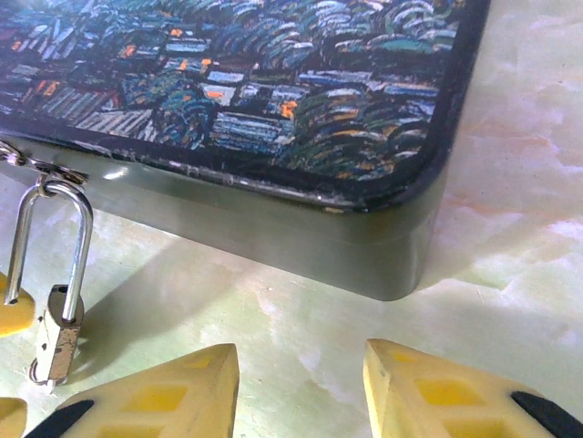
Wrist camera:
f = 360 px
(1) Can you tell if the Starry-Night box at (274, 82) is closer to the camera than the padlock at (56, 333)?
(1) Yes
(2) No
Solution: (1)
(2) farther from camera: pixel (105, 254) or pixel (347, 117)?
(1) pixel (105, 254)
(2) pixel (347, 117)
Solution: (1)
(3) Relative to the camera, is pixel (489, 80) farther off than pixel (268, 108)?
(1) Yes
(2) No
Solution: (1)
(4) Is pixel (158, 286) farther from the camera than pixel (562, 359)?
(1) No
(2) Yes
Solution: (2)
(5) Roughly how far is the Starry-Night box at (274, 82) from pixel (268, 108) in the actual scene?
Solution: 7mm
